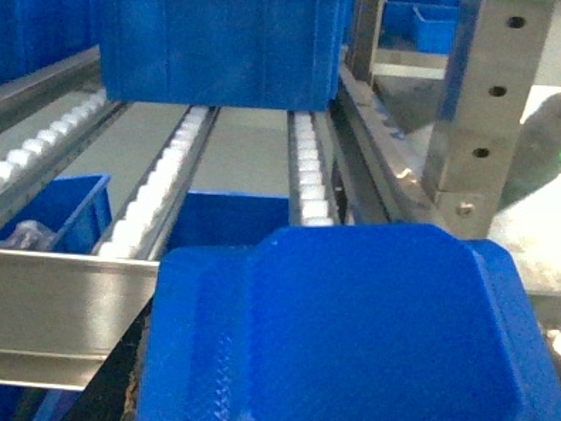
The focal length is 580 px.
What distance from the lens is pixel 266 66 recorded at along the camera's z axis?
2.482 ft

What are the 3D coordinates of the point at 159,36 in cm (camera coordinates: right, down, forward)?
(-16.0, -23.1, 74.4)

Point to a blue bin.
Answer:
(61, 218)

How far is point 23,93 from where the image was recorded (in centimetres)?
69.7

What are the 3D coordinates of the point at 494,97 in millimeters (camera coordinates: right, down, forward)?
(152, -81, 409)

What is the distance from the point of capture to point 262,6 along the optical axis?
2.370 feet

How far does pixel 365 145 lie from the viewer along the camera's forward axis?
0.620m

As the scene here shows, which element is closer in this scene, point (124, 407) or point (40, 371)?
point (124, 407)

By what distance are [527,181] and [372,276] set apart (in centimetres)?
75.5

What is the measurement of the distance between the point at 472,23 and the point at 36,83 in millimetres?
573

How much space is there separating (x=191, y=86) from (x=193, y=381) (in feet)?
2.433

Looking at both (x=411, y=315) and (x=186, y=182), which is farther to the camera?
(x=186, y=182)

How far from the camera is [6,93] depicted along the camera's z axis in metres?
0.675

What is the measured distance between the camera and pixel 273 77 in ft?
2.505

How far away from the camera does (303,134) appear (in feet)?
2.244

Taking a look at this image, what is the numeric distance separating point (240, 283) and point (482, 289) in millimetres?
30

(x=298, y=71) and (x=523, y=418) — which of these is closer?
(x=523, y=418)

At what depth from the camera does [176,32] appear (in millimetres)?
742
